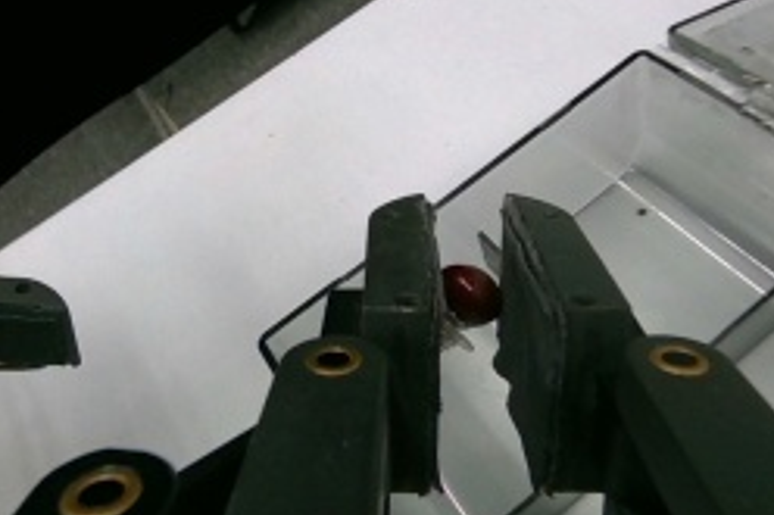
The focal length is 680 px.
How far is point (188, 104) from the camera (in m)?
1.332
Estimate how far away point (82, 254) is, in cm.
25.7
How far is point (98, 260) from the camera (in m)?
0.253
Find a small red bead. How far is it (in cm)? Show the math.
Position in the image: (472, 294)
Endpoints: (472, 266), (472, 326)
Size in pixels = 326 - 266 = 60 px
Actual size ≈ 1.0 cm
Depth = focal length × actual size / size in pixels = 680 × 1.0 / 60 = 11.3 cm
